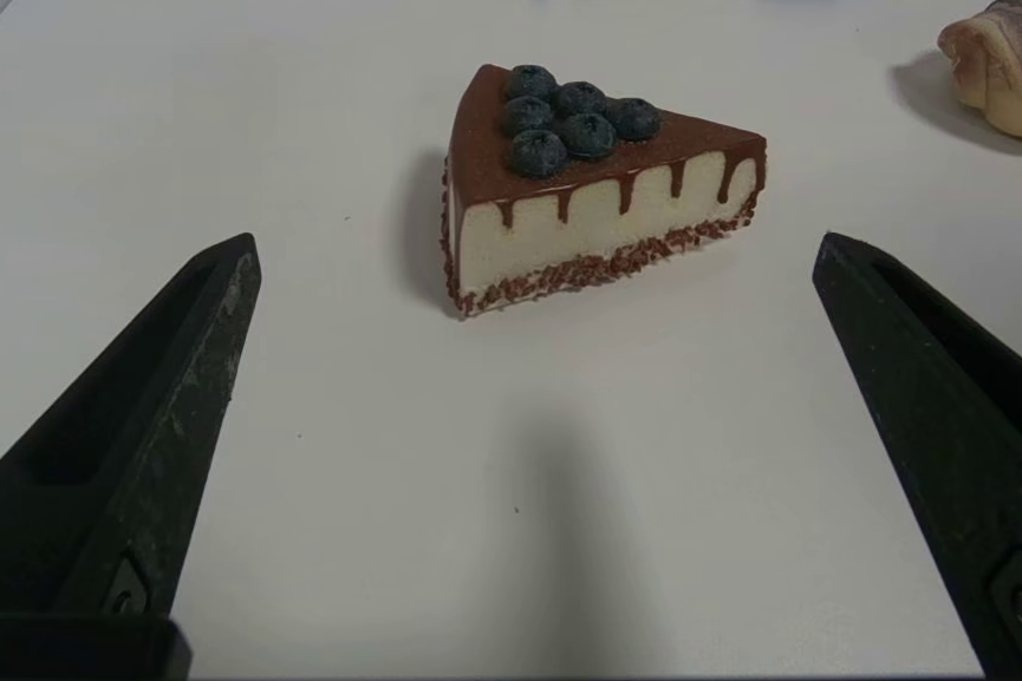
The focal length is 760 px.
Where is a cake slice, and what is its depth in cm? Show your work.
Position in the image: (555, 223)
Edge pixels: (445, 188), (755, 202)
Apparent span = √((755 − 445)² + (202 − 188)²) = 310 px
Real span ≈ 11.5 cm
Distance = focal length × real span ÷ apparent span = 760 × 11.5 ÷ 310 = 28.2 cm
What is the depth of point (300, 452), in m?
0.247
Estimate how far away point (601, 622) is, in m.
0.205
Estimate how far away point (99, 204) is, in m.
0.337
